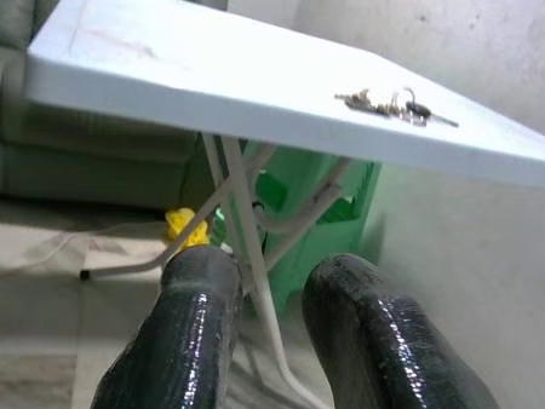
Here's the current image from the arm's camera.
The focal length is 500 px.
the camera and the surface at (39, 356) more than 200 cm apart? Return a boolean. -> False
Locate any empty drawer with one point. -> I can't tell, because I don't see any empty drawer.
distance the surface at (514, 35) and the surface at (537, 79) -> About 13.2 cm
